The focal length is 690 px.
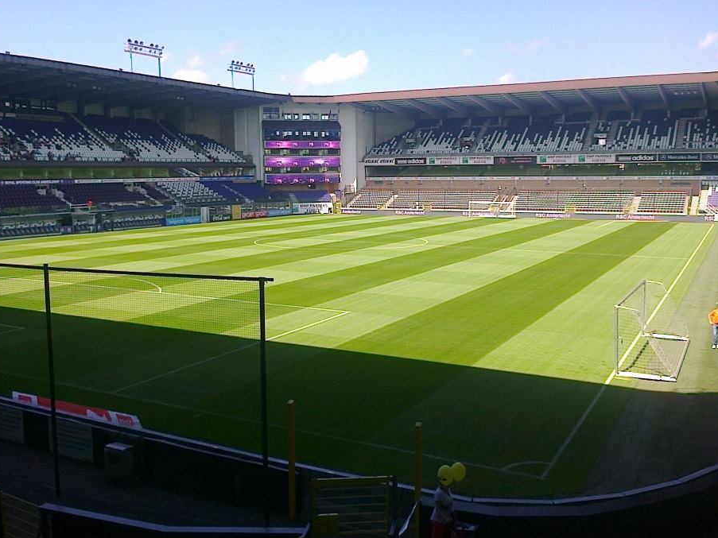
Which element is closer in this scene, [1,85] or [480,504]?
[480,504]

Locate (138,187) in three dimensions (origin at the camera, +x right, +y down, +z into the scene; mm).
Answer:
(-22363, -8312, 69167)

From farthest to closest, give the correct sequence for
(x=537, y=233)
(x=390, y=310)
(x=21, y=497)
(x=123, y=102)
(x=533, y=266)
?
(x=123, y=102)
(x=537, y=233)
(x=533, y=266)
(x=390, y=310)
(x=21, y=497)

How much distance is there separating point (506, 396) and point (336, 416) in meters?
3.48

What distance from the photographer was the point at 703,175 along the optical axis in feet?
238

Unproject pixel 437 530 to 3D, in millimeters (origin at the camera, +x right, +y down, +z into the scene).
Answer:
(880, 2926, 7701)

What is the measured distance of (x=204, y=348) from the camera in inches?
683

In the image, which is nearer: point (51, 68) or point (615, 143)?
point (51, 68)

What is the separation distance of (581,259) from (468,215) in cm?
3695

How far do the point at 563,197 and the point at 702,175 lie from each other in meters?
14.1

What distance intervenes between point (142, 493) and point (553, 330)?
499 inches

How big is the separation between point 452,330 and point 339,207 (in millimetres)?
60920

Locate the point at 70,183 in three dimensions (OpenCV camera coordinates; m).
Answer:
(-26.75, -7.96, 63.02)

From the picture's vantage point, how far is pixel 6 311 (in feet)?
71.2

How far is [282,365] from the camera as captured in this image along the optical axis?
52.4ft

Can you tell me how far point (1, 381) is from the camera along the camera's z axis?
15.1m

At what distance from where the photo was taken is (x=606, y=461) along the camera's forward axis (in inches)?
434

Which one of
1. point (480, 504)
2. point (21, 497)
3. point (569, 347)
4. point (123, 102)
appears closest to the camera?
point (480, 504)

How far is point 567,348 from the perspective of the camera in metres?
17.4

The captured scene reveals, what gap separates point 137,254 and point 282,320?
18713 millimetres

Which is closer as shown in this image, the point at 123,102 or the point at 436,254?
the point at 436,254

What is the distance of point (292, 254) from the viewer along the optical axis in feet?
119

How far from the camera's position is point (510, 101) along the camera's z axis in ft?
260
